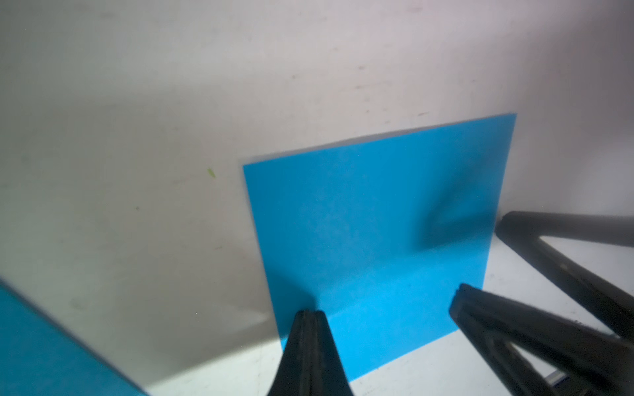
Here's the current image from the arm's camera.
Next, the distance between the spot at [337, 341] and the square paper @ [374, 223].
A: 0.06 m B: 0.04 m C: 0.08 m

A

I want to know how far the square paper @ [374, 223] is from the camera.
A: 0.09 m B: 0.04 m

A

Distance of the spot at [365, 199] from the lens?
A: 0.18 m B: 0.09 m

B

What distance separates the spot at [442, 86] from the camera?
A: 0.17 m B: 0.08 m

B

Depth reading at the spot at [432, 355]?
A: 0.01 m B: 0.03 m C: 0.07 m D: 0.14 m

D

Let me know the depth of the spot at [297, 335].
A: 0.02 m B: 0.08 m C: 0.14 m D: 0.04 m

B

How far is the spot at [174, 213] from where the picture was taken?
A: 0.14 m B: 0.28 m C: 0.07 m

C

